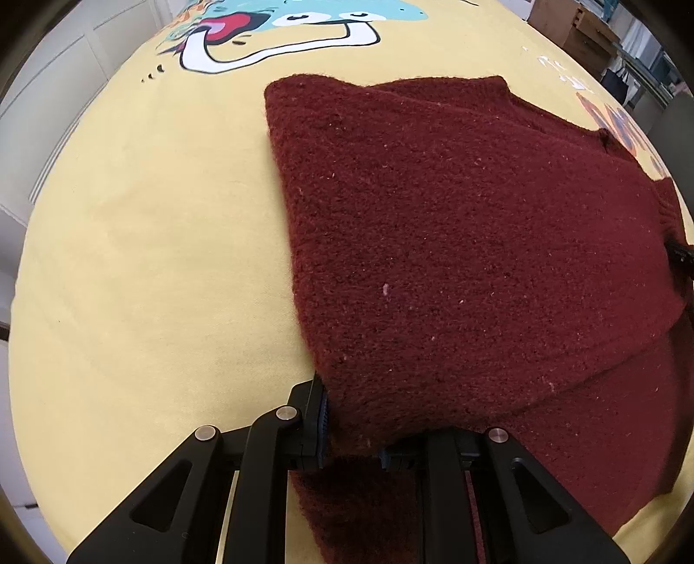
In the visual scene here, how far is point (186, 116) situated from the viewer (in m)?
0.159

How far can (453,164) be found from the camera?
0.118 metres

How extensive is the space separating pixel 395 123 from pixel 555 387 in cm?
16.0

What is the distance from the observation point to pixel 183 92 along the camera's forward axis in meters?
0.174

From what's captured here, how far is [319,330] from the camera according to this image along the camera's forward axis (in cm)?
8.8

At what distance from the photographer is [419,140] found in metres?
0.118

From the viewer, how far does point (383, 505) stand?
80 millimetres

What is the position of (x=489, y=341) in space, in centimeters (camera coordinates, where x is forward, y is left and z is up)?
(9.7, -5.8, -2.0)

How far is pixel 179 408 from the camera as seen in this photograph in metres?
0.101

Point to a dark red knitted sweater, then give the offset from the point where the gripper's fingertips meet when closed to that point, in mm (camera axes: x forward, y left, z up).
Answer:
(456, 242), offset (-24, -47, 56)

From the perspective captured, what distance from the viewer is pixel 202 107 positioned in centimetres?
16.1

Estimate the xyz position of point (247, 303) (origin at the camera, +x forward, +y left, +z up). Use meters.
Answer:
(0.116, 0.045, -0.005)

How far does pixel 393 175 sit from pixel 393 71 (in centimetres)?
15.2

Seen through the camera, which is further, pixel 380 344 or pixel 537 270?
pixel 537 270

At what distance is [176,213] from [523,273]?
19.1cm

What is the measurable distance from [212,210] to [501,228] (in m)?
0.152

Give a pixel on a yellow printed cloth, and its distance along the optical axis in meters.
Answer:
(152,260), 0.122 meters

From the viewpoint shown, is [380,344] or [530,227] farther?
[530,227]

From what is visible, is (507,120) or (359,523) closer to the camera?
(359,523)
